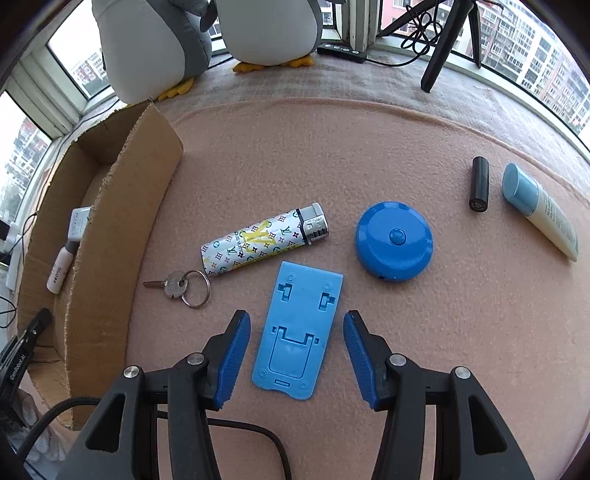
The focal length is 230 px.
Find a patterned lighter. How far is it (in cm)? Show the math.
Position in the image: (298, 227)
Edge pixels: (203, 260), (325, 219)
Apparent size = √((325 − 203)² + (260 − 219)²) = 129 px
True size ≈ 8.1 cm
Distance = focal length × true size ÷ apparent size = 230 × 8.1 ÷ 129 = 14.4 cm
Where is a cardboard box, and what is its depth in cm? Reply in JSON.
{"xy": [120, 167], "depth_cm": 10.6}
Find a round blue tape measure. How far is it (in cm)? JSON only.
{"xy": [394, 237], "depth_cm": 12.5}
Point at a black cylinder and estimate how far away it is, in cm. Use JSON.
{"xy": [480, 172], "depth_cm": 13.2}
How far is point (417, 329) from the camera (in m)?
0.121
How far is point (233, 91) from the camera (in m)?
0.209
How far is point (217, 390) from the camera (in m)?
0.064
